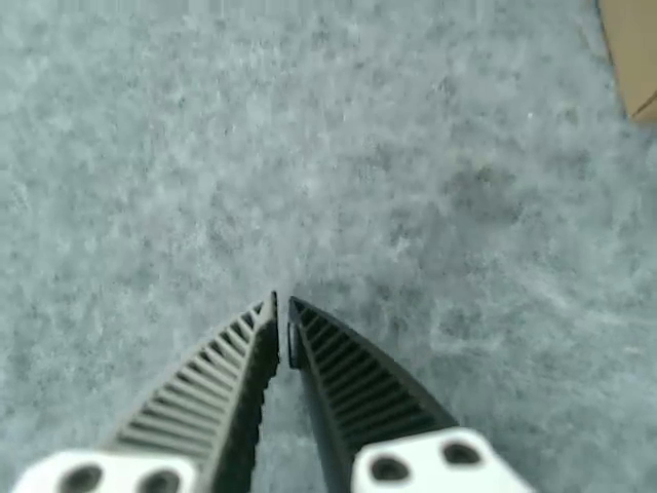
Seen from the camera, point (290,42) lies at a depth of 0.199 meters.
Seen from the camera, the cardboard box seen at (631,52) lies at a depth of 0.182 meters.
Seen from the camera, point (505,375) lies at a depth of 0.159 meters.
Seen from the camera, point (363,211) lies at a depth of 0.177 meters.
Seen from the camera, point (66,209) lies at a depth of 0.182 meters.
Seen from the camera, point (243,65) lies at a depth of 0.197 meters.
